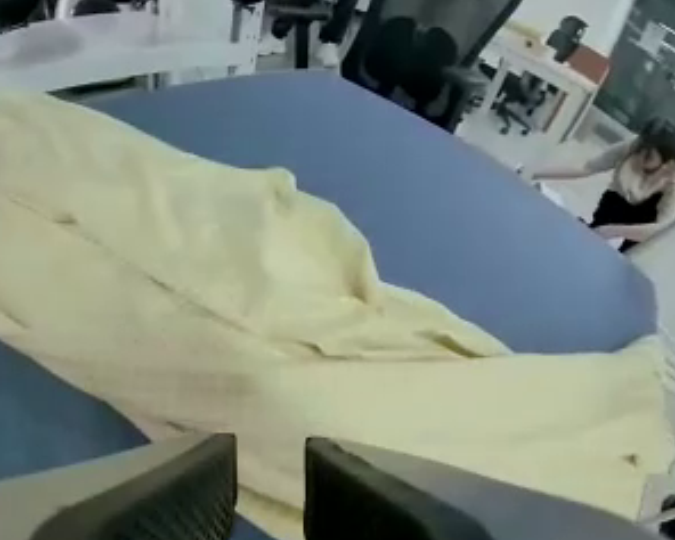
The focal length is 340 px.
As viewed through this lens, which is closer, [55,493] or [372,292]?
[55,493]

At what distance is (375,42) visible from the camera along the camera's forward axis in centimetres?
114.5

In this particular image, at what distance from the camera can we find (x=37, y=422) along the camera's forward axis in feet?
0.379

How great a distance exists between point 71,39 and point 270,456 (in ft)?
3.199

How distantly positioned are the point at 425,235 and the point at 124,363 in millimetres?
248

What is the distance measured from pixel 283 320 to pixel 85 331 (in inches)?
4.19

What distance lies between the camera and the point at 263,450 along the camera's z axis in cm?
14.1

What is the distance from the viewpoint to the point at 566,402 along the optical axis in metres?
0.187

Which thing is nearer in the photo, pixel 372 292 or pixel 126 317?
pixel 126 317

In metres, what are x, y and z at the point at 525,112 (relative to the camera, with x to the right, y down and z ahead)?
(1.804, -1.451, 2.993)

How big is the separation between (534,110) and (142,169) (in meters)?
3.816

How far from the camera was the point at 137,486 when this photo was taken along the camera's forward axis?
62mm

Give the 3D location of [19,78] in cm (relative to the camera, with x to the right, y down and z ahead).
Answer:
(-56.5, -36.3, 41.9)

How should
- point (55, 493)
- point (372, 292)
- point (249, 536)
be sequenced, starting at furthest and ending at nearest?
point (372, 292), point (249, 536), point (55, 493)

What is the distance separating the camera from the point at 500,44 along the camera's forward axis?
4.411 feet

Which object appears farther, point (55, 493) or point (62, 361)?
point (62, 361)

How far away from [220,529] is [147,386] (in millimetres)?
79

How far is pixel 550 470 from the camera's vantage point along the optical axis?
0.167 m

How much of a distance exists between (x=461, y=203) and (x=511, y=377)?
214 millimetres

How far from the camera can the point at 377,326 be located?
0.612 ft

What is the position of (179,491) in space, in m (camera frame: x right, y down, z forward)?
(-0.037, 0.055, 0.069)

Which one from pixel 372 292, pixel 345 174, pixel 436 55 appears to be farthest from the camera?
pixel 436 55

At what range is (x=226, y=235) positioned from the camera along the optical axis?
0.214 meters
